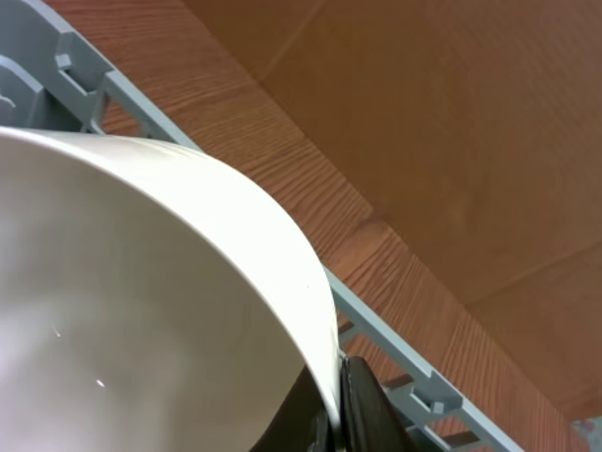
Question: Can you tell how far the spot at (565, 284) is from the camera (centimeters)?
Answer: I'd estimate 43.9cm.

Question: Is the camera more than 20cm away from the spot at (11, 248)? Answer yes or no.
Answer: no

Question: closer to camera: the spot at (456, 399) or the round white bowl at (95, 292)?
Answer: Pretty sure it's the round white bowl at (95, 292).

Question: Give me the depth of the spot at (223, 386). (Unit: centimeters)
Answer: The spot at (223, 386) sits about 13.3cm away.

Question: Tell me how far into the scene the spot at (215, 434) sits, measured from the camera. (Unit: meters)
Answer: Around 0.131m.

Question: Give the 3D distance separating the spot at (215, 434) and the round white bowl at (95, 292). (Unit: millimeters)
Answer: Around 57mm, point to point.

